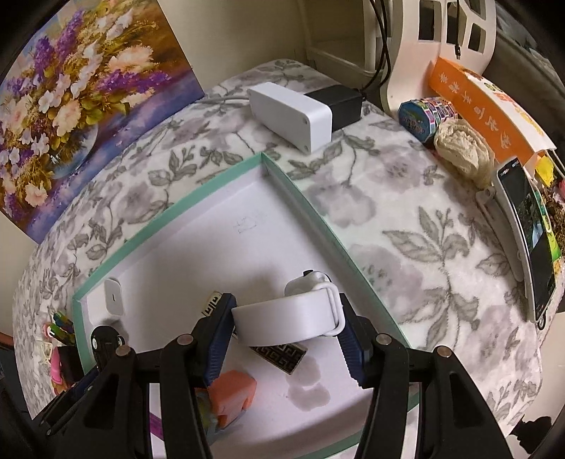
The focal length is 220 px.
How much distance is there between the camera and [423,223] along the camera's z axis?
15.9 cm

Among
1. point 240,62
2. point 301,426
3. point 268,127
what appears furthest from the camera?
point 240,62

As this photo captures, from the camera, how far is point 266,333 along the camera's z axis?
0.279 feet

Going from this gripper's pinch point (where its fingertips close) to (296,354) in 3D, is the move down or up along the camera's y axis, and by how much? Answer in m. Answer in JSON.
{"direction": "down", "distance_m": 0.036}

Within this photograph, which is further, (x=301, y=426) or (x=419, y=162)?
(x=419, y=162)

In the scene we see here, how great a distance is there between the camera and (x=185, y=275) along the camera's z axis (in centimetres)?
17.9

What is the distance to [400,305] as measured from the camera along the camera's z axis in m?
0.14

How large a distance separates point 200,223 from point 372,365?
18.3cm

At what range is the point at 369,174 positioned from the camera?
0.613 feet

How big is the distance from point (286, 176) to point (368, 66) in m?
0.28

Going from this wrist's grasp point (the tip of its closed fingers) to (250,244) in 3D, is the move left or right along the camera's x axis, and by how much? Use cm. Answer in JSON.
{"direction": "left", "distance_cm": 2.7}

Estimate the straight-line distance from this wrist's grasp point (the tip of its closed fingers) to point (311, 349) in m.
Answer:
0.05

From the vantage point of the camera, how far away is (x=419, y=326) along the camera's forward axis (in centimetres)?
13.1

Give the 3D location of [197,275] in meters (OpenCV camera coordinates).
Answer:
(-0.073, 0.029, 0.177)

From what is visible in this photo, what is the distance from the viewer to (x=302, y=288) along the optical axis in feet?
0.33

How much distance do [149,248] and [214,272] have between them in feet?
0.27

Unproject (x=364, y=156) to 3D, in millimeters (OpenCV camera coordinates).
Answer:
(84, -88, 196)

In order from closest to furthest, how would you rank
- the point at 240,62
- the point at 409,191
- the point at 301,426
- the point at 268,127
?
the point at 301,426
the point at 409,191
the point at 268,127
the point at 240,62

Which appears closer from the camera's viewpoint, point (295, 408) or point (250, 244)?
point (295, 408)

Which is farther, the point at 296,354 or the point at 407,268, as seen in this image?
the point at 407,268

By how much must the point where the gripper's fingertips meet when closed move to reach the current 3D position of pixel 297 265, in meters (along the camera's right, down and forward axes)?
(0.011, -0.019, 0.035)

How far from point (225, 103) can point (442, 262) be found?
34.9 centimetres

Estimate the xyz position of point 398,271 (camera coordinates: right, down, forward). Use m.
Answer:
(0.091, 0.022, 0.150)

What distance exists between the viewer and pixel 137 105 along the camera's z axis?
0.26 metres

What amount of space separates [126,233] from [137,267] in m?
0.06

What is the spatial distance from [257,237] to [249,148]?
4.45 inches

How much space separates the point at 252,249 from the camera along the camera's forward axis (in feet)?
0.58
